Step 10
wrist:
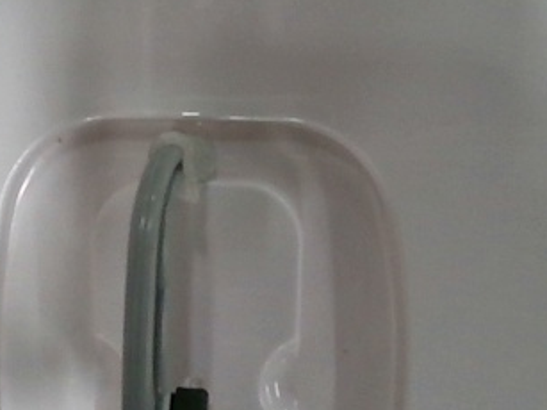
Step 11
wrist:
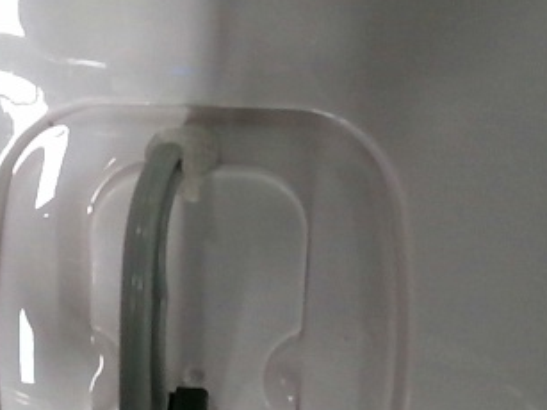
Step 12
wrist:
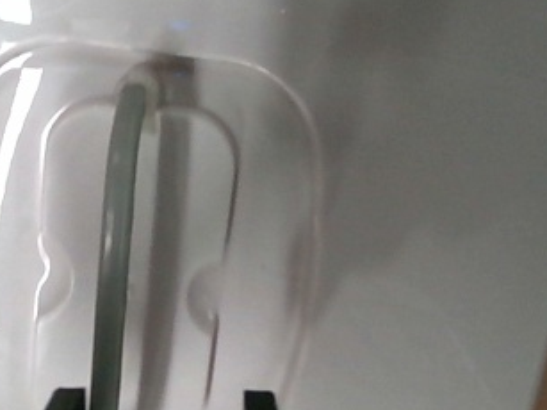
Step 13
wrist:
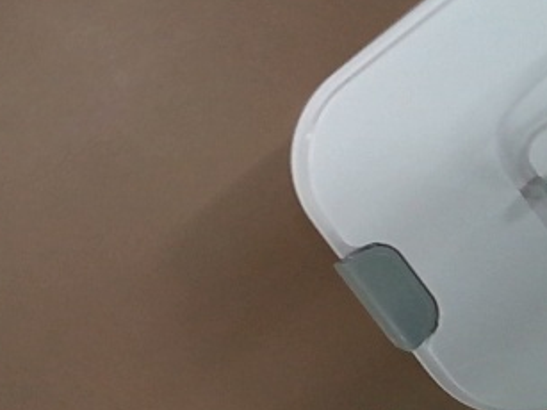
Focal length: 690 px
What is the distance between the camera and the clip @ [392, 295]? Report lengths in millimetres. 402 mm
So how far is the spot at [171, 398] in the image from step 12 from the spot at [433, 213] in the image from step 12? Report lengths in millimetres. 88 mm
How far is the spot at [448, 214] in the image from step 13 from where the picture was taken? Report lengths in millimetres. 399 mm
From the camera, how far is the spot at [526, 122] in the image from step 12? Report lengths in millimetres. 179 mm
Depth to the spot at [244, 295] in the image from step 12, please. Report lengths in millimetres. 187 mm
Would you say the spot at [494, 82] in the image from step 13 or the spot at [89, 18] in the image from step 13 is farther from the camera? the spot at [89, 18] in the image from step 13
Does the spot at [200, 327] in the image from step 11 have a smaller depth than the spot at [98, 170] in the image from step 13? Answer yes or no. yes
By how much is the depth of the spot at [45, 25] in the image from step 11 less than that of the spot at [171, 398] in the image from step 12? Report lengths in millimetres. 28 mm
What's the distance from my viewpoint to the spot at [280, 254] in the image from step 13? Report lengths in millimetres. 545 mm
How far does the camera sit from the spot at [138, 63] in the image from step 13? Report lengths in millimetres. 513 mm
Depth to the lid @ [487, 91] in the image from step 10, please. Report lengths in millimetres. 201 mm
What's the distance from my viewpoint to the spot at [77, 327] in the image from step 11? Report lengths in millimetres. 185 mm
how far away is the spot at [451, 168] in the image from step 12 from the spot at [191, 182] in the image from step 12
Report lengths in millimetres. 67 mm
